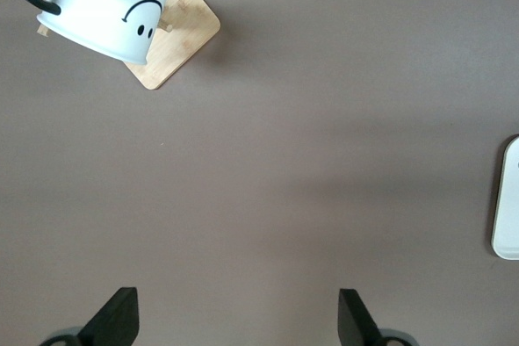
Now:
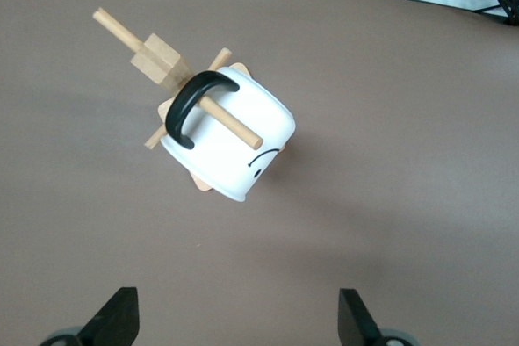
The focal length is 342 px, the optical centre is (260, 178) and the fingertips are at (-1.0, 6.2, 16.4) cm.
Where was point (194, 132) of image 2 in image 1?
out of view
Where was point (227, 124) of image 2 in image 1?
out of view
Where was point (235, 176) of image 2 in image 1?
[115, 35]
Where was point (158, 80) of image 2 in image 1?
out of view
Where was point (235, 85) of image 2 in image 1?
out of view
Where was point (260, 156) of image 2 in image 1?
[133, 8]
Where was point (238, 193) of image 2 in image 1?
[131, 55]
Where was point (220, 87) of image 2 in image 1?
out of view
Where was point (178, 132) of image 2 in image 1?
out of view
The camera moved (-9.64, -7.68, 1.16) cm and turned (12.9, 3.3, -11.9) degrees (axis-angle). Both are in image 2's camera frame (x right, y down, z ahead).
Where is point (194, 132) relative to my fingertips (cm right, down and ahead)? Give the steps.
Same point in image 1: out of view, so can't triangulate
Estimated depth ≈ 27.7 cm
Right of the camera = (x - centre x) · depth / focal length = (194 - 260) · 27.7 / 342 = -5.3 cm
Down from the camera = (y - centre y) · depth / focal length = (132 - 178) · 27.7 / 342 = -3.7 cm
From the fingertips = (right, down, depth) - fingertips = (-5.3, -3.7, 27.7) - (-1.0, 6.2, 16.4) = (-4.3, -9.9, 11.3) cm
Would the fingertips close on that exact spot? no
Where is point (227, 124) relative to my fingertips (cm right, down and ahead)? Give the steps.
Same point in image 1: out of view, so can't triangulate
Estimated depth ≈ 23.7 cm
Right of the camera = (x - centre x) · depth / focal length = (227 - 260) · 23.7 / 342 = -2.3 cm
Down from the camera = (y - centre y) · depth / focal length = (124 - 178) · 23.7 / 342 = -3.7 cm
From the fingertips = (right, down, depth) - fingertips = (-2.3, -3.7, 23.7) - (-1.0, 6.2, 16.4) = (-1.3, -9.9, 7.3) cm
Would the fingertips close on that exact spot? no
